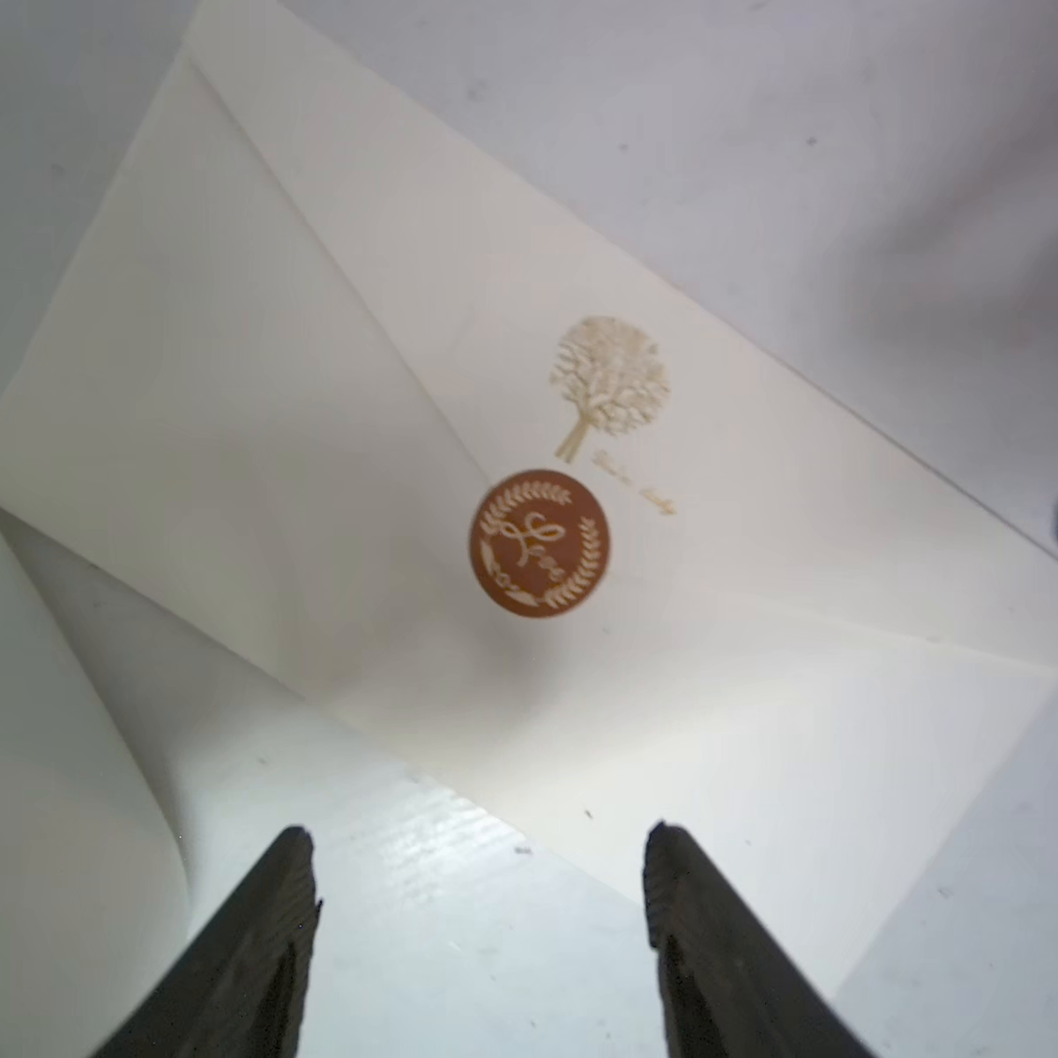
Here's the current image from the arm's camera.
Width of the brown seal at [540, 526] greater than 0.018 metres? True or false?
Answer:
True.
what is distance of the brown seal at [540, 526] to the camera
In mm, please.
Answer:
125
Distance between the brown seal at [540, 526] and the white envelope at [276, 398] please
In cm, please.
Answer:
6.0
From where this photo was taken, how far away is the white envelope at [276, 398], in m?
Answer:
0.122
